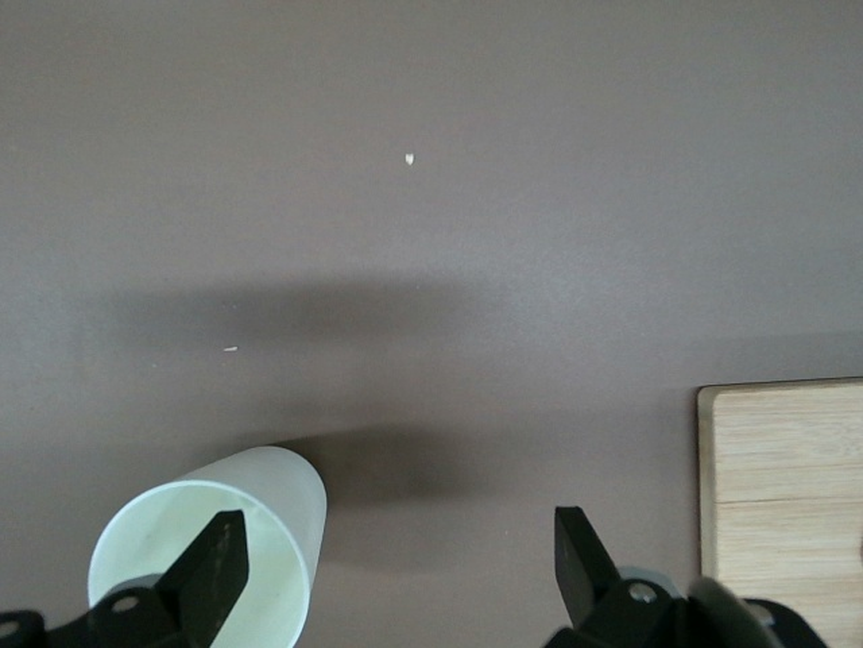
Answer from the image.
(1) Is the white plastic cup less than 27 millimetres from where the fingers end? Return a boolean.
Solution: false
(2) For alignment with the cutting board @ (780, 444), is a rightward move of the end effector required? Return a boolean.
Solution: true
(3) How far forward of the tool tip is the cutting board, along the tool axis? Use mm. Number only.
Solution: 76
